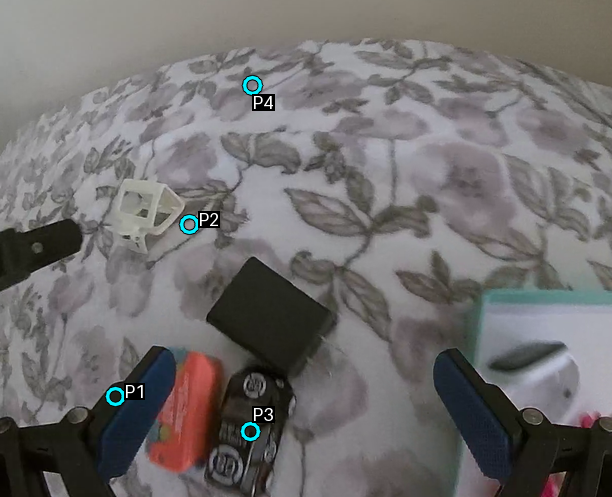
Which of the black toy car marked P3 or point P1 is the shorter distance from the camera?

Point P1.

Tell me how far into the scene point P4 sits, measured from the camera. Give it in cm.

Approximately 27.5 cm.

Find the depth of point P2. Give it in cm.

Approximately 21.2 cm.

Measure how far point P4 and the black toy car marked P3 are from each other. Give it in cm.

Approximately 28.8 cm.

